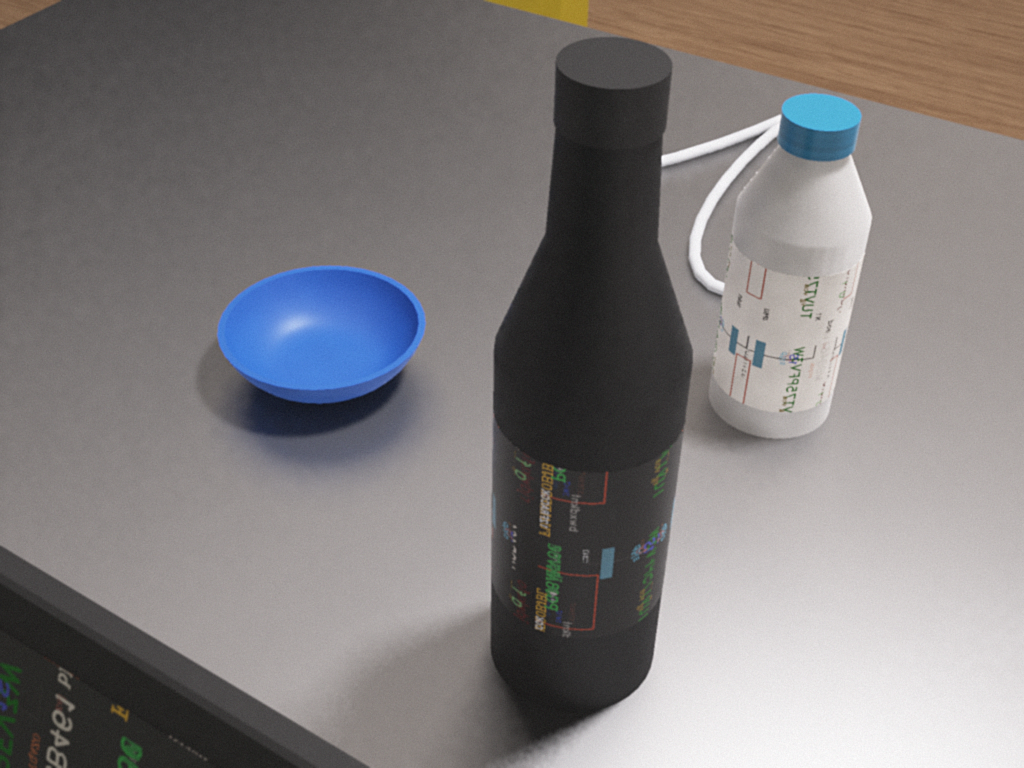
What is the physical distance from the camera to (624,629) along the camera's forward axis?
441mm

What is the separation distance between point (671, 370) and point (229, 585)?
0.214m

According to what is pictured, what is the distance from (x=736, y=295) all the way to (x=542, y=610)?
179 mm

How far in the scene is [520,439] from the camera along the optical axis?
0.395m

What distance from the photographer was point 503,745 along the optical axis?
1.486 ft

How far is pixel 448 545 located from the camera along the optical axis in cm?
52.5

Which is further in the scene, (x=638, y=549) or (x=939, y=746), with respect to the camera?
(x=939, y=746)

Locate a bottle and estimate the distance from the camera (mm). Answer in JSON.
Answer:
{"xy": [590, 398], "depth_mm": 375}

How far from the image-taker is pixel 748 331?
0.550 m

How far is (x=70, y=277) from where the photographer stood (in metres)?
0.661

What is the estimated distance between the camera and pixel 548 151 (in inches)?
30.20

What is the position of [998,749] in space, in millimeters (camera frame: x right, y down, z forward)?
(167, 125, 455)

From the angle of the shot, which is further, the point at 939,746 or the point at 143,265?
the point at 143,265

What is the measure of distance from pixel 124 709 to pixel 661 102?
202 millimetres

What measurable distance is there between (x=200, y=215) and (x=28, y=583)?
0.507m

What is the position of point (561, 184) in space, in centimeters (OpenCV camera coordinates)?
(1.3, -5.3, 35.4)

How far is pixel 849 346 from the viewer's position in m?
0.629

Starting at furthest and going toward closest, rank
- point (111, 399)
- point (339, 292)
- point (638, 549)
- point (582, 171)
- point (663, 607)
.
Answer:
point (339, 292) → point (111, 399) → point (663, 607) → point (638, 549) → point (582, 171)
